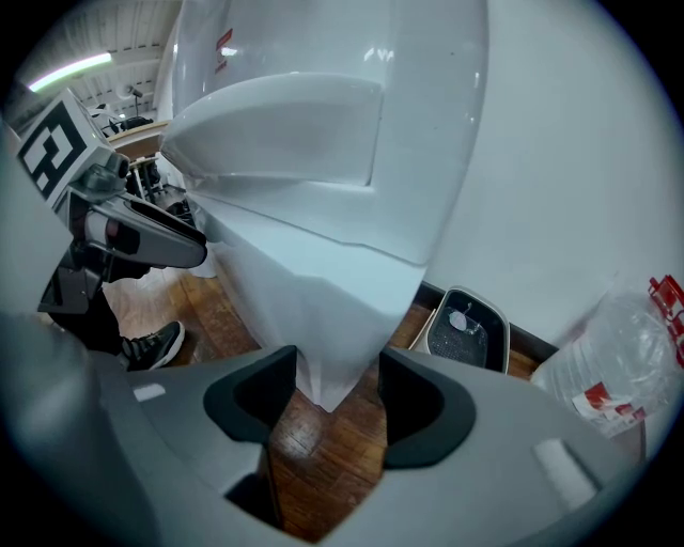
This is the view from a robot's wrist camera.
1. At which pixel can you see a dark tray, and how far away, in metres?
(466, 331), 0.31 m
